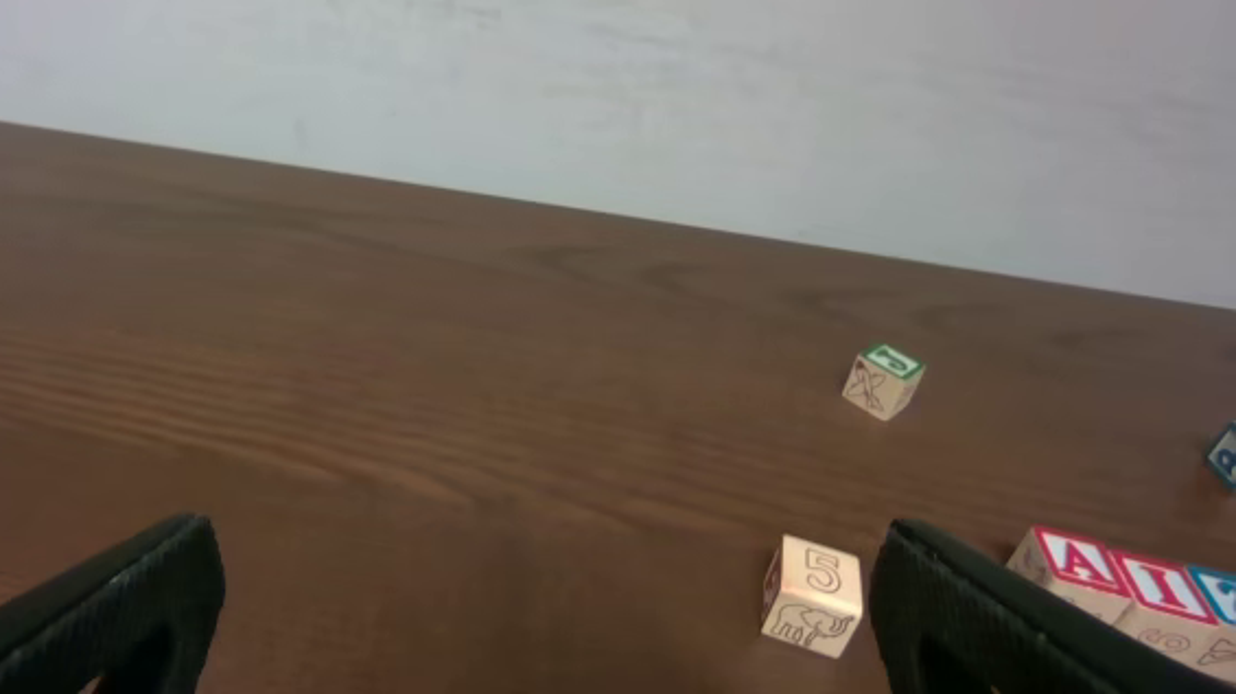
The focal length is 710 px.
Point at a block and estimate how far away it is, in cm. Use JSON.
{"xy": [810, 618], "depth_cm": 26.7}
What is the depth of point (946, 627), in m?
0.08
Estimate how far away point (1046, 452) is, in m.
0.40
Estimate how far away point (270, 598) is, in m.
0.27
